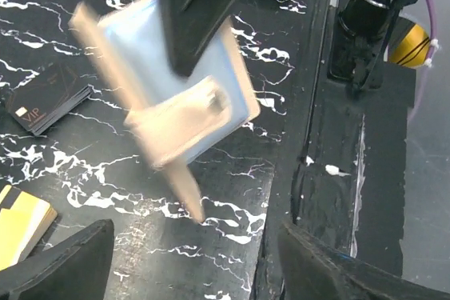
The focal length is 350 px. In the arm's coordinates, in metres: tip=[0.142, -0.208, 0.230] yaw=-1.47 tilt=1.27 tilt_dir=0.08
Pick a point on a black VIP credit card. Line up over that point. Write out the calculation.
Black VIP credit card: at (49, 96)
Spot straight below the gripper: (183, 286)
Error right in the picture ≈ -0.161 m
Error up in the picture ≈ 0.210 m
Picture right, in the arm's axes = (cos(yaw), sin(yaw)) = (cos(-1.47), sin(-1.47)) = (0.101, -0.995)
Picture up, in the arm's axes = (-sin(yaw), cos(yaw)) = (0.995, 0.101)
Move = error right × picture right + error up × picture up = -0.161 × (0.101, -0.995) + 0.210 × (0.995, 0.101) = (0.193, 0.181) m
Goal = tip + move = (0.142, -0.208) + (0.193, 0.181) = (0.335, -0.027) m
Length of the move = √(0.193² + 0.181²) = 0.265 m
Lined up before the move (within 0.02 m)? 0.265 ≥ 0.02, so no
